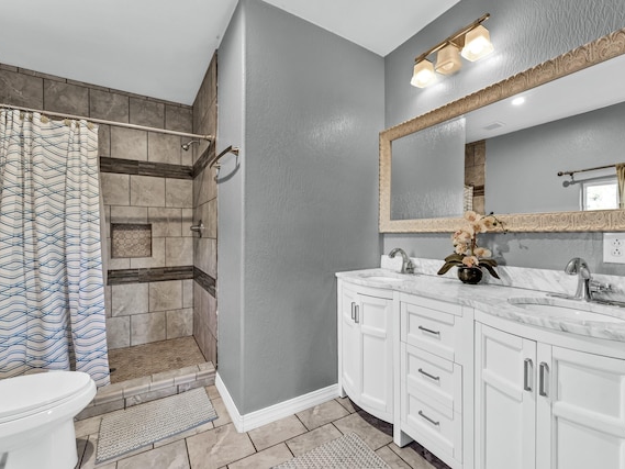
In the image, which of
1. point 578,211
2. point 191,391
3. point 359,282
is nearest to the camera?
point 578,211

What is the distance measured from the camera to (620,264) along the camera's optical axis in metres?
1.12

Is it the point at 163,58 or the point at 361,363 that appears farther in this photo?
the point at 163,58

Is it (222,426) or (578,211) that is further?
(222,426)

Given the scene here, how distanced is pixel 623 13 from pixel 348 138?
1383mm

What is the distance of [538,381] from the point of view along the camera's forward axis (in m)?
0.91

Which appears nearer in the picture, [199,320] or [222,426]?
[222,426]

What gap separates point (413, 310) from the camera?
55.2 inches

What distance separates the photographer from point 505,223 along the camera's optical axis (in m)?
1.47

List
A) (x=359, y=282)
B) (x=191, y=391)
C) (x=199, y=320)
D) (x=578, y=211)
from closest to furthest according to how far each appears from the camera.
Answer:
(x=578, y=211) < (x=359, y=282) < (x=191, y=391) < (x=199, y=320)

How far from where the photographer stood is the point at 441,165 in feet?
6.11

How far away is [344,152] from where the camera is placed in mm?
2046

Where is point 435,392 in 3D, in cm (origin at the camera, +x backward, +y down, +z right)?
(-130, 72, 56)

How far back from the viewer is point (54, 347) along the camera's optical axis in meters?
1.90

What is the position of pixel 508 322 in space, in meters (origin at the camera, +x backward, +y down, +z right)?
(-1.01, 0.31, 0.70)

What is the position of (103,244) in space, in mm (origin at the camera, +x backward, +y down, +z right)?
(-2164, 71, -1522)

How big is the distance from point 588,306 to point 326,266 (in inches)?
51.7

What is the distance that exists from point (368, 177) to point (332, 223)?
1.62 ft

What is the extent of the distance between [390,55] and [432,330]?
2.02m

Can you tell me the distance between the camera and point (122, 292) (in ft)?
9.41

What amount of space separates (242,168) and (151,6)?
117 centimetres

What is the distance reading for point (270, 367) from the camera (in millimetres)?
1765

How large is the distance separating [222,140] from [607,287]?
2.25m
